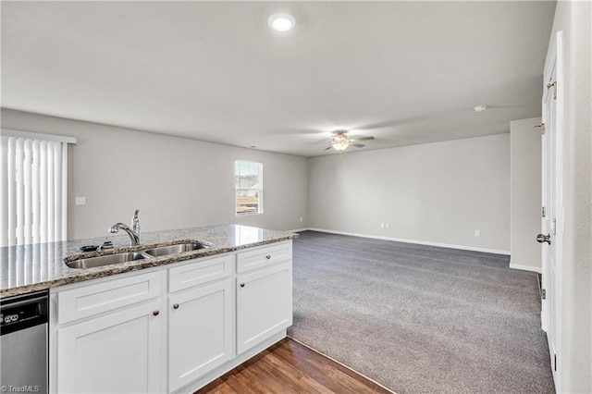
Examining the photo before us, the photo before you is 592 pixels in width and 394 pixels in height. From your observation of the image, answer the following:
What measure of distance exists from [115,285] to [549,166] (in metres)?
3.04

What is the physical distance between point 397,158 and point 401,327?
501 centimetres

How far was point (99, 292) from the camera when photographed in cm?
136

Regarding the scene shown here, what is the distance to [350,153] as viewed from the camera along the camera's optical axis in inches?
301

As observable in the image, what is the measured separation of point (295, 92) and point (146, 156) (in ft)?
11.6

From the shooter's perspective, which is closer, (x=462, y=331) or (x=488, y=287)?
(x=462, y=331)

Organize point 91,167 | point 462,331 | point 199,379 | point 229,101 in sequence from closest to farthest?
1. point 199,379
2. point 462,331
3. point 229,101
4. point 91,167

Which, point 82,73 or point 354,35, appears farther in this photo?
point 82,73

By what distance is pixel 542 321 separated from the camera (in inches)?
99.0

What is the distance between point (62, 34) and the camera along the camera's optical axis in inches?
75.9

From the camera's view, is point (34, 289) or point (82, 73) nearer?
point (34, 289)

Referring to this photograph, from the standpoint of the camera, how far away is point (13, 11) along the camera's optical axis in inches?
66.2

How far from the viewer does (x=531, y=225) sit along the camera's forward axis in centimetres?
418

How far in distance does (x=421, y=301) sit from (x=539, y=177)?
284 centimetres

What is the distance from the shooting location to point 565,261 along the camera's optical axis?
49.3 inches

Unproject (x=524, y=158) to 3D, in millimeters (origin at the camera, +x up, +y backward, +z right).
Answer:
(597, -4176, 3546)

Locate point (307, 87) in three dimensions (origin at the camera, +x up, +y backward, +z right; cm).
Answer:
(119, -291, 13)

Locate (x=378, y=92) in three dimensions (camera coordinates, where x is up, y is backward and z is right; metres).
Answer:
(1.19, -3.04, 0.94)

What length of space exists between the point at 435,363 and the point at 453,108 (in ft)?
10.4

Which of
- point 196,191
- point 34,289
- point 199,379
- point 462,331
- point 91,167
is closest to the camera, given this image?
point 34,289

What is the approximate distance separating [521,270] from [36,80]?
269 inches

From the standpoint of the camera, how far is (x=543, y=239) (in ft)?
6.43

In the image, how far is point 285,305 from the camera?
92.5 inches
